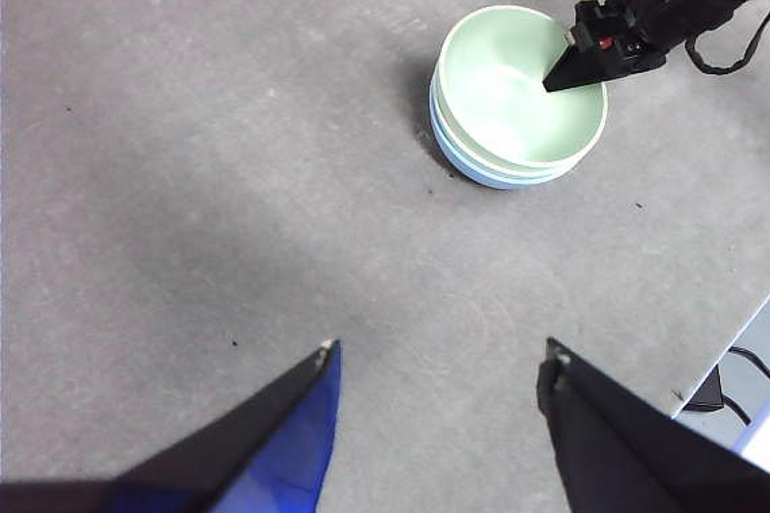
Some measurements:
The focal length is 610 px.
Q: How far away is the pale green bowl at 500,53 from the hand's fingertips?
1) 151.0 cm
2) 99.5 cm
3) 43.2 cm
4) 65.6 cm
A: 3
